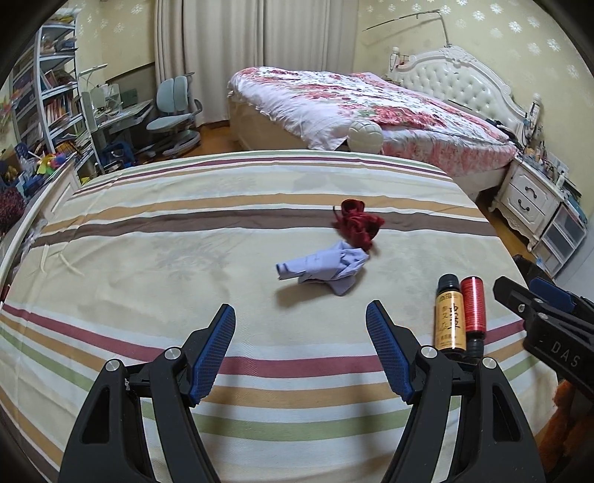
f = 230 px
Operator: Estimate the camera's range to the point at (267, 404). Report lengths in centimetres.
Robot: approximately 11.1 centimetres
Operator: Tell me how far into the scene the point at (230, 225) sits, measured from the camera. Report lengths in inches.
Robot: approximately 8.6 inches
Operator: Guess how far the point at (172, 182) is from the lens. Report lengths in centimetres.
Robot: approximately 28.2 centimetres
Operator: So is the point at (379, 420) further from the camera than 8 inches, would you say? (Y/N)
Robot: N
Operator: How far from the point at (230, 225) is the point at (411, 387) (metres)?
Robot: approximately 0.204 metres
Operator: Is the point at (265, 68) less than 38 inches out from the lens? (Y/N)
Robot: N
